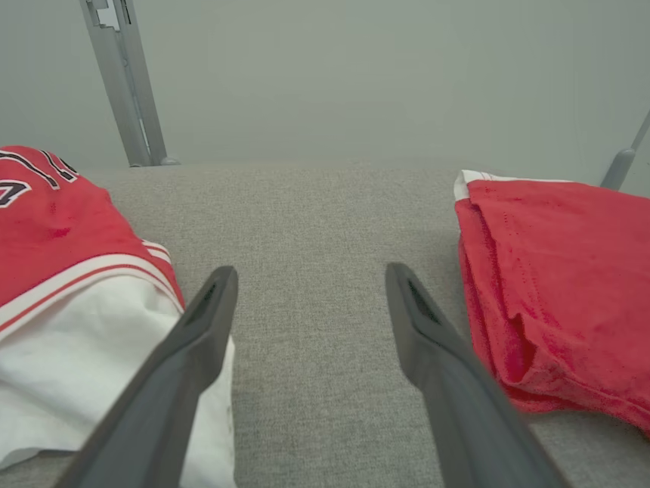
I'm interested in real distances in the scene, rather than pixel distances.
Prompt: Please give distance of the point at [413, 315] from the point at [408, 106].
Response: About 694 millimetres.

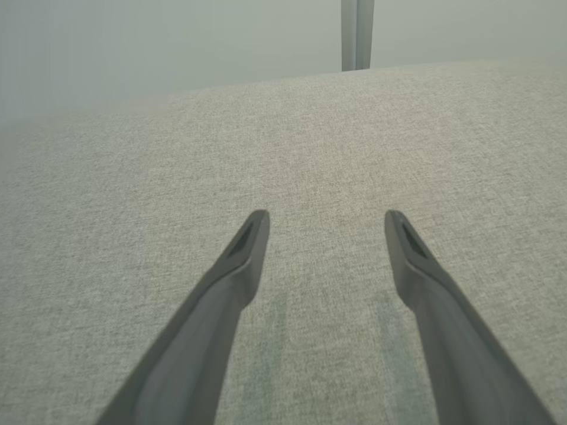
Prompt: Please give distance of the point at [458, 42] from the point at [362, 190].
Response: About 662 millimetres.

